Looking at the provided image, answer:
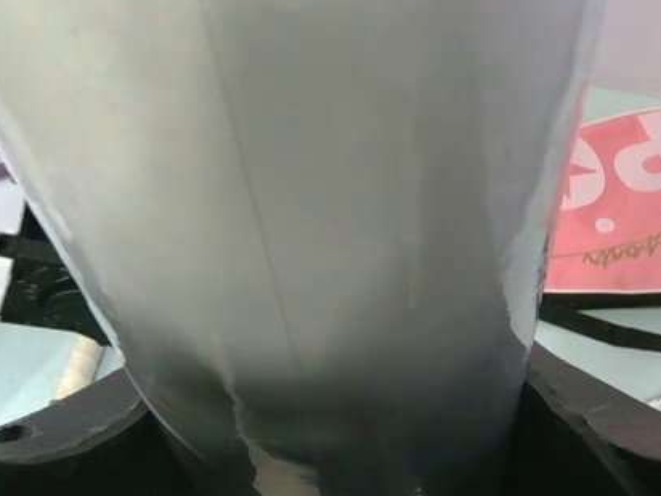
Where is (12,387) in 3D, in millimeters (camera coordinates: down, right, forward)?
(136, -309, 618)

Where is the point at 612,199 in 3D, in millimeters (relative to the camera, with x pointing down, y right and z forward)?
(-47, 275, 600)

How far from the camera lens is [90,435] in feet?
0.25

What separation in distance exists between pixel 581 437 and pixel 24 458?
0.201 feet

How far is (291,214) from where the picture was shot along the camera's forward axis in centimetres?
5.6

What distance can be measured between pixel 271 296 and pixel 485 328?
27 millimetres

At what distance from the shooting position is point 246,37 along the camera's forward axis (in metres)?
0.05

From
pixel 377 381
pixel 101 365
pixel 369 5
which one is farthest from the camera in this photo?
pixel 101 365

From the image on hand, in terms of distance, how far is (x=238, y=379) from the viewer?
0.229 feet

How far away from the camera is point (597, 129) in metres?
0.66

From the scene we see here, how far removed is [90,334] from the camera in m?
0.35

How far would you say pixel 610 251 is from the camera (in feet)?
1.86

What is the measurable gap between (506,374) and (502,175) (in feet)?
0.12

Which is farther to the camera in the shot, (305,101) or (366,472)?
(366,472)

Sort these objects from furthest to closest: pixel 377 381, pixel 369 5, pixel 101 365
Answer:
pixel 101 365, pixel 377 381, pixel 369 5

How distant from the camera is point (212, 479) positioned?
91 mm

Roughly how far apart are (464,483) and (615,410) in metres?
0.03

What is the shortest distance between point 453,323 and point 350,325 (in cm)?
1.3

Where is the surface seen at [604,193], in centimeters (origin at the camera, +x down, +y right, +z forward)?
(-5.4, 27.0, 60.6)

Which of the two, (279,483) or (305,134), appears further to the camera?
(279,483)

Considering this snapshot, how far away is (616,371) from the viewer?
508 mm
